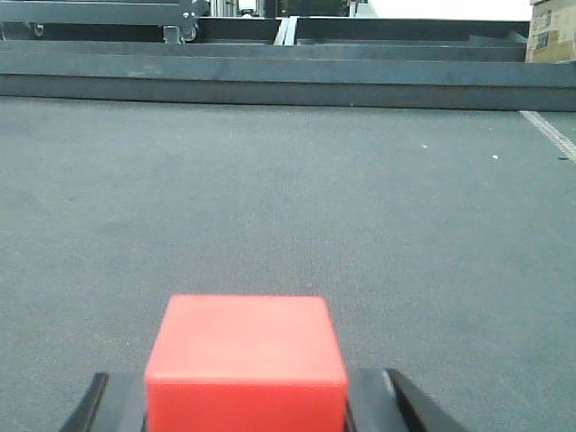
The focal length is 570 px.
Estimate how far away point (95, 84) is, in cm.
98.9
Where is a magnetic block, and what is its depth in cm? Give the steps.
Pixel: (247, 413)
Edges: (145, 414), (346, 416)
Size in the image = sqrt((346 - 145)^2 + (416 - 414)^2) = 201 px
Real size ≈ 3.5 cm
Distance = focal length * real size / size in the image = 570 * 3.5 / 201 = 9.9 cm
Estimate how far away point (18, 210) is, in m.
0.651
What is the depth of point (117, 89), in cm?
98.9
